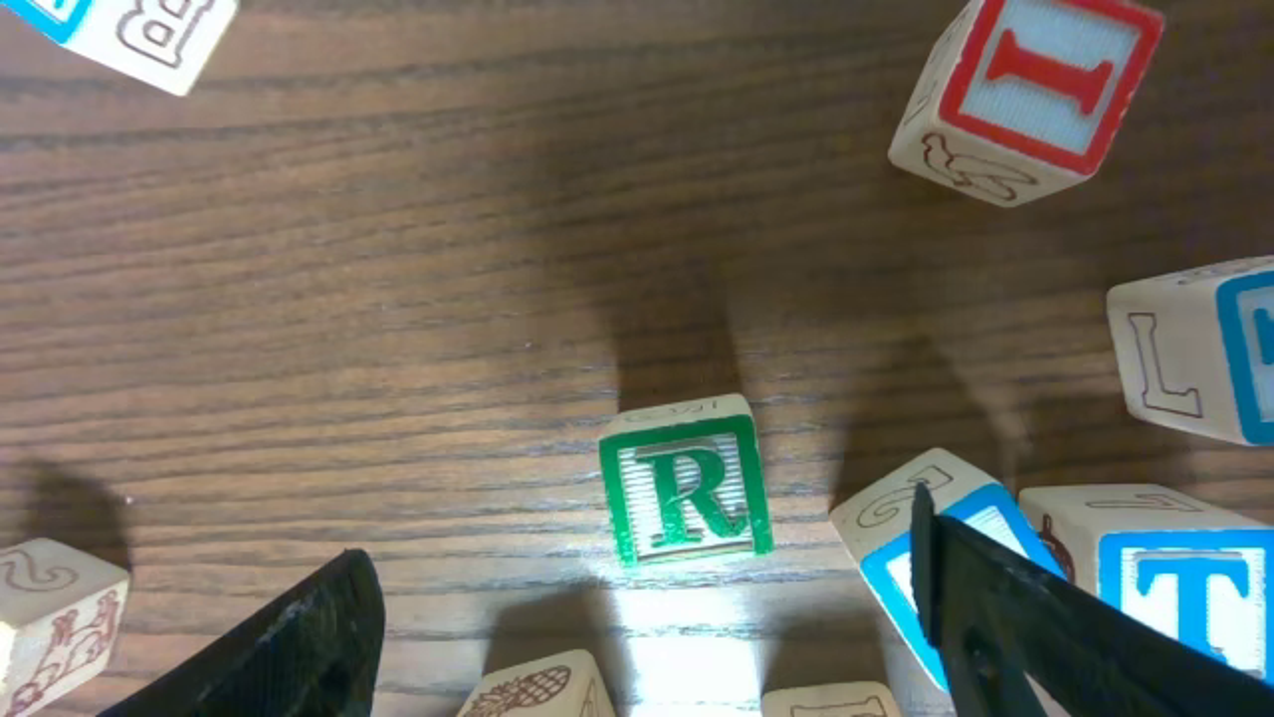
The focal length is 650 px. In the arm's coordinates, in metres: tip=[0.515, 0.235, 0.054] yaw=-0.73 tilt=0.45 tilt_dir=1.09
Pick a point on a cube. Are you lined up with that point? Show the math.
Cube: at (683, 477)
Going straight down, the gripper lands at: (648, 539)
Gap right in the image ≈ 0.006 m
Gap up in the image ≈ 0.012 m
Image right, in the arm's axes = (cos(yaw), sin(yaw)) = (cos(-0.73), sin(-0.73)) = (0.745, -0.667)
Image up, in the arm's axes = (-sin(yaw), cos(yaw)) = (0.667, 0.745)
Move = gap right * image right + gap up * image up = 0.006 * (0.745, -0.667) + 0.012 * (0.667, 0.745) = (0.012, 0.005) m
Goal = tip + move = (0.515, 0.235) + (0.012, 0.005) = (0.527, 0.240) m
Distance to move = sqrt(0.012^2 + 0.005^2) = 0.013 m
Lined up (within 0.02 m)? 0.013 < 0.02, so yes
